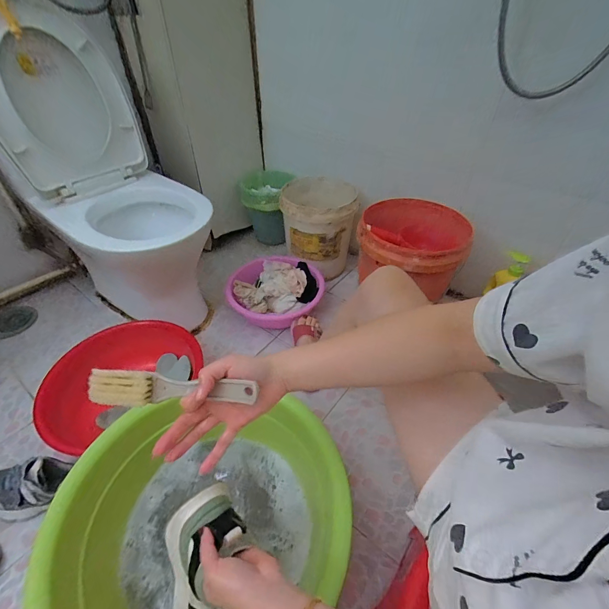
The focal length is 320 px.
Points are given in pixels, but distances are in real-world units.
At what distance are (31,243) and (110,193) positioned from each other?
0.392 m

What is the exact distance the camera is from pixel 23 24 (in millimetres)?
691

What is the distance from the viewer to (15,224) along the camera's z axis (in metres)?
1.032

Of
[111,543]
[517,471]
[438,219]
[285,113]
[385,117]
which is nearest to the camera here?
[517,471]

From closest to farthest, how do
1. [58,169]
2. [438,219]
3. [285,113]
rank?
1. [58,169]
2. [438,219]
3. [285,113]

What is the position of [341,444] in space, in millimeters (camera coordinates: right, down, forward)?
(91, 347, 797)

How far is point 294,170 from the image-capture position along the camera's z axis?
1438 mm

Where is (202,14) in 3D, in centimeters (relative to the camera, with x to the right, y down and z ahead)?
(-25.0, -71.3, 79.1)

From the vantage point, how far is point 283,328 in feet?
3.481

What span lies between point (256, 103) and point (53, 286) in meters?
0.997

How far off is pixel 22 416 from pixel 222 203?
94.1 cm

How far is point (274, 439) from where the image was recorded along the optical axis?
2.348 feet

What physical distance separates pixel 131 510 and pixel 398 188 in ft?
3.921

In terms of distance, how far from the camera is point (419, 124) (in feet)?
2.667

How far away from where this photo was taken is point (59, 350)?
3.299ft

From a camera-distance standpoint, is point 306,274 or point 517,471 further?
point 306,274

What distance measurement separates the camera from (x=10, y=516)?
26.08 inches

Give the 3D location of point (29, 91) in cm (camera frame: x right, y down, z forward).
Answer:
(-63.1, -48.8, 73.7)

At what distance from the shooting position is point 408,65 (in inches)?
20.47

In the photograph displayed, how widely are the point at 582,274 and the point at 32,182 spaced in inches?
42.60

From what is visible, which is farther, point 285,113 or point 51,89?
point 285,113

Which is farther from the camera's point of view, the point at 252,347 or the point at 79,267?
the point at 79,267

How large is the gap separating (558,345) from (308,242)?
3.211 ft
